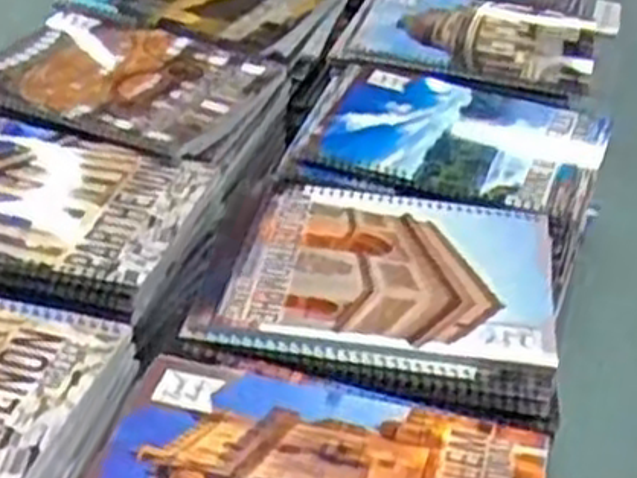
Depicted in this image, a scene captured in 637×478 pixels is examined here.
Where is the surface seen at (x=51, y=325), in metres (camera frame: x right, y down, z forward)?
(-0.137, 0.044, 0.564)

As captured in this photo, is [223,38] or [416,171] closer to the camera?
[416,171]

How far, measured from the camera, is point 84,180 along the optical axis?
2.284 feet

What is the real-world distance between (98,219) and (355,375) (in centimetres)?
20.0

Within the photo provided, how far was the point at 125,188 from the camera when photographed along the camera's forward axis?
696mm

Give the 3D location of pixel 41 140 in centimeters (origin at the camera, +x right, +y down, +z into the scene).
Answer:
(-18.5, -6.6, 73.0)

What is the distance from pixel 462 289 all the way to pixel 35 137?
30.9 centimetres

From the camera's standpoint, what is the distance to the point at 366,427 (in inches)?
20.39

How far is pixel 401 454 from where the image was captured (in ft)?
1.652

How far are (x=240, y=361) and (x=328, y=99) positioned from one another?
32.0 cm

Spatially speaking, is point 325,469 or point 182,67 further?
point 182,67

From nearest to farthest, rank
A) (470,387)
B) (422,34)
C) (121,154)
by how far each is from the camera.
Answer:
1. (470,387)
2. (121,154)
3. (422,34)

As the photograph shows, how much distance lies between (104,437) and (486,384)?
0.195 metres

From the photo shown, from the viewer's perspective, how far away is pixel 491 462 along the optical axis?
0.502 meters

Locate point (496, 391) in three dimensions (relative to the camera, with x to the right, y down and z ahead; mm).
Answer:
(94, 81, 566)

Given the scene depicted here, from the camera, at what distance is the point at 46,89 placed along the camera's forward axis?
2.557ft

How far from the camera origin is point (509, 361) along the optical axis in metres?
0.563

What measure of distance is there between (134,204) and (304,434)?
0.232 meters

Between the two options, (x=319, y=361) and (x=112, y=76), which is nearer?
(x=319, y=361)

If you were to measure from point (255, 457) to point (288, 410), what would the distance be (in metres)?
0.034

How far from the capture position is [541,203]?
0.700 metres

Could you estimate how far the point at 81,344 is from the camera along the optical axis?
1.803 ft

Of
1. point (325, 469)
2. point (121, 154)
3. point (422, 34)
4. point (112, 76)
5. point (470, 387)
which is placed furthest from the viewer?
point (422, 34)
